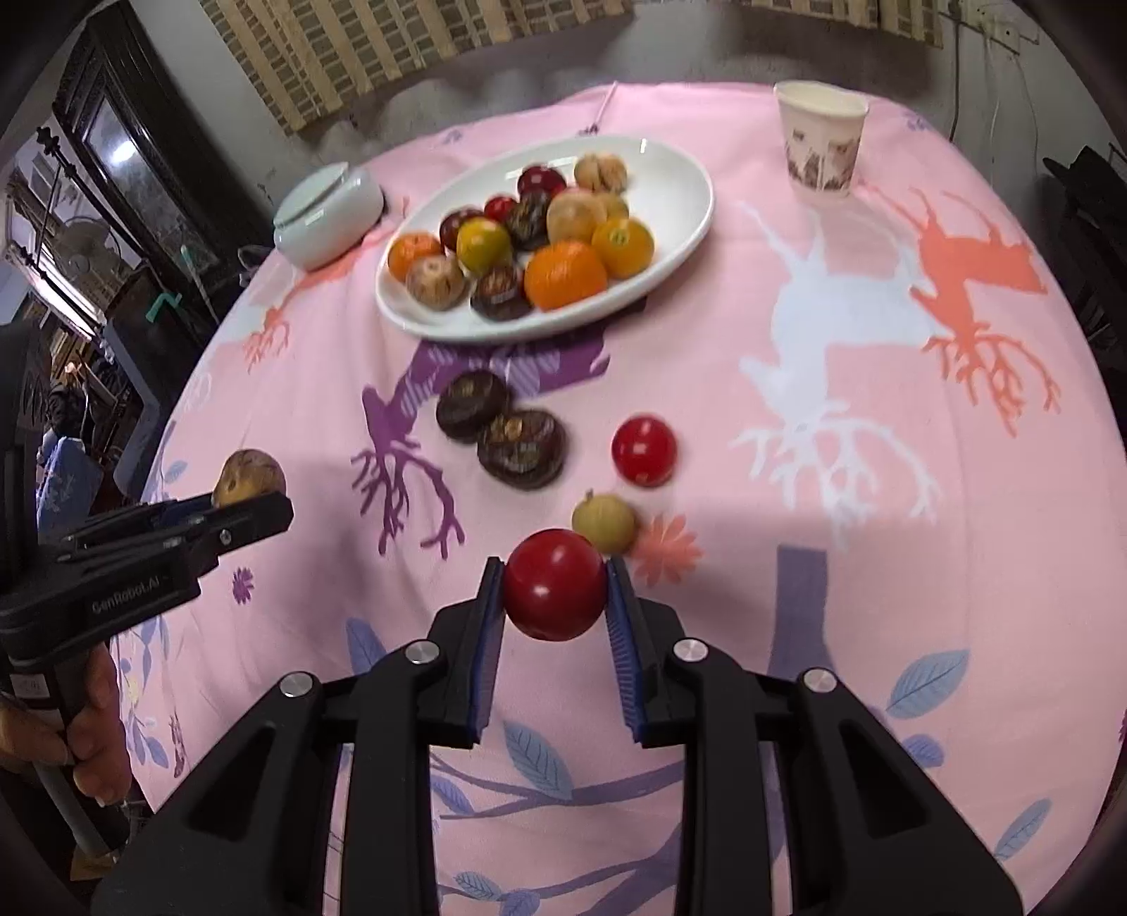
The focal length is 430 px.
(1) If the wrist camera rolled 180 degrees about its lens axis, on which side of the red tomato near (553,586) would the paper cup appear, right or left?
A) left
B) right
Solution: A) left
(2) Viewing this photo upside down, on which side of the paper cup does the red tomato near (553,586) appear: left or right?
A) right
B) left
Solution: A) right
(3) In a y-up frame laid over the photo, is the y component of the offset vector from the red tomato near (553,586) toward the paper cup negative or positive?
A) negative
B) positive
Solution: B) positive
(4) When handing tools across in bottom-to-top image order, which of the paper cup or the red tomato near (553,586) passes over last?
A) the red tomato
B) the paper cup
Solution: B) the paper cup
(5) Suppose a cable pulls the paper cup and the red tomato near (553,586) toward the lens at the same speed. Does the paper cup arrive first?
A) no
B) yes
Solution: A) no
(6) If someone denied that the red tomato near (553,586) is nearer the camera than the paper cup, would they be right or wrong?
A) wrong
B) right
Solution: A) wrong
